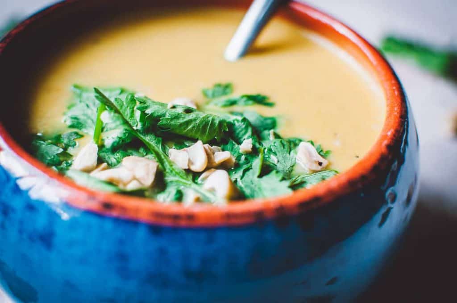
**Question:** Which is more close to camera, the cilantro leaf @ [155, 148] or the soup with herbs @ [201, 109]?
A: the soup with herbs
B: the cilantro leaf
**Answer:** B

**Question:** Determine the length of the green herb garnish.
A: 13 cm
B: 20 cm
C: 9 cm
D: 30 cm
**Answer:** C

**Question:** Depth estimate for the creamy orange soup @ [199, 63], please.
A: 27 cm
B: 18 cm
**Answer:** A

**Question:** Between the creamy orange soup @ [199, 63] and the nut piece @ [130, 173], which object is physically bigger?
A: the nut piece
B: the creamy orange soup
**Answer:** B

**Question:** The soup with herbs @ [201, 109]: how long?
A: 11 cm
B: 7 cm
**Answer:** A

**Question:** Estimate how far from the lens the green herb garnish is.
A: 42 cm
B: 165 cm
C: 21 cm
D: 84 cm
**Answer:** C

